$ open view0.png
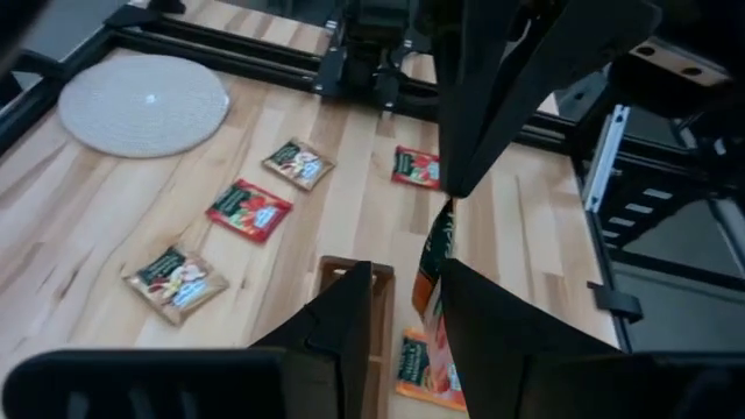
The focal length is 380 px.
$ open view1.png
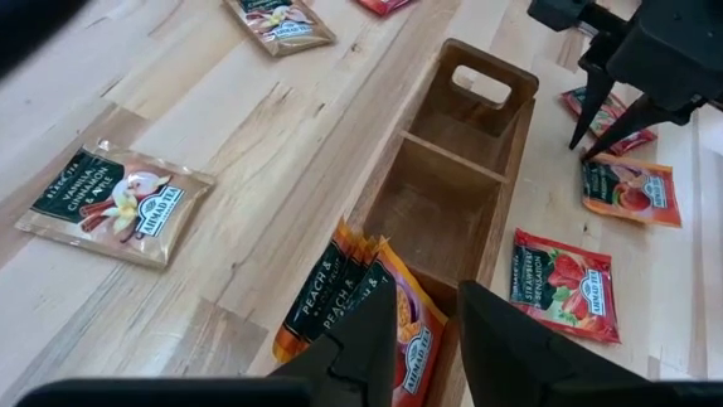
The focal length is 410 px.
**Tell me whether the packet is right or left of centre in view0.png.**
left

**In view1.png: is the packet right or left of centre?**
left

